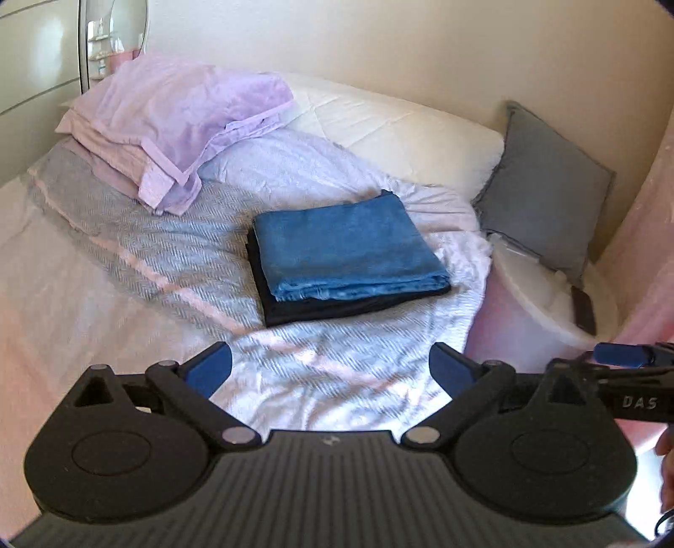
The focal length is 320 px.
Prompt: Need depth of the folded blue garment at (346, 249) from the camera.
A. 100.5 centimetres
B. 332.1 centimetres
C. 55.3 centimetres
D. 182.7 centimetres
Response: C.

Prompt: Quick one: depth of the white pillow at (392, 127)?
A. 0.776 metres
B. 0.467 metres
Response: A.

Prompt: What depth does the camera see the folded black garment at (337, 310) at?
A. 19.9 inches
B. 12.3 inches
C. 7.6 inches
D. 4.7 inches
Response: A.

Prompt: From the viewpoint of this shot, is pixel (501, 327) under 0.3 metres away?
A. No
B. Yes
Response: A.

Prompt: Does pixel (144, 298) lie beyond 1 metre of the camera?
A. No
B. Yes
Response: A.

